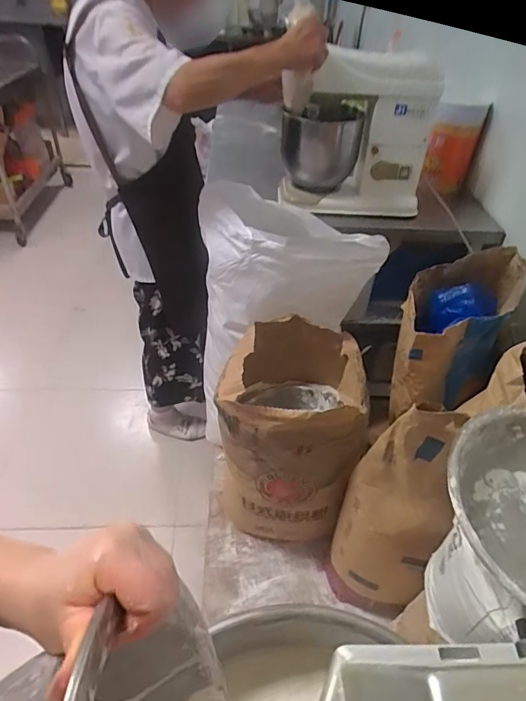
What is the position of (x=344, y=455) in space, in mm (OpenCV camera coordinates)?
(174, 223, 989)

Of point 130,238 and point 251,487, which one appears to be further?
point 130,238

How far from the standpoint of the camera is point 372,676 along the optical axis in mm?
343

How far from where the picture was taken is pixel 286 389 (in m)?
1.194

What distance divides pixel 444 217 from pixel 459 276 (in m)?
0.306

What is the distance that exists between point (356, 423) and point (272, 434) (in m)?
0.172

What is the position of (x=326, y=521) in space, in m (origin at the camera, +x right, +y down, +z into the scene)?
(0.160, 0.430, 1.169)

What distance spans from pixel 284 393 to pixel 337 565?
1.415 ft

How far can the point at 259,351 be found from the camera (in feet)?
3.659

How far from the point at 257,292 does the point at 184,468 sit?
2.736 feet

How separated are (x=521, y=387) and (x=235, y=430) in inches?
20.81

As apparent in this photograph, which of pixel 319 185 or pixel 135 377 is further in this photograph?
pixel 135 377

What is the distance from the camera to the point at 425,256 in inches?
54.34

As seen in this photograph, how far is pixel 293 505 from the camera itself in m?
1.079

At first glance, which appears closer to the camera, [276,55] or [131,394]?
[276,55]

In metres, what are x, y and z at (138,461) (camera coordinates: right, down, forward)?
(-0.467, 0.418, 1.747)

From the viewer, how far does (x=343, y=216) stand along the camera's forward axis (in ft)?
4.255

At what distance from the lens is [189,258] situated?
1199mm

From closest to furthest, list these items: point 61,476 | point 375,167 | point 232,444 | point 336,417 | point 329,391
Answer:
point 336,417
point 232,444
point 329,391
point 375,167
point 61,476

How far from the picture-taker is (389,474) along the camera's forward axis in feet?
2.739

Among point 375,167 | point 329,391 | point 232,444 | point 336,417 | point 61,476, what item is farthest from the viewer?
point 61,476

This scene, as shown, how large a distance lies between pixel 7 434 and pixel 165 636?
66.99 inches

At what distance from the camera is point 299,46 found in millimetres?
954
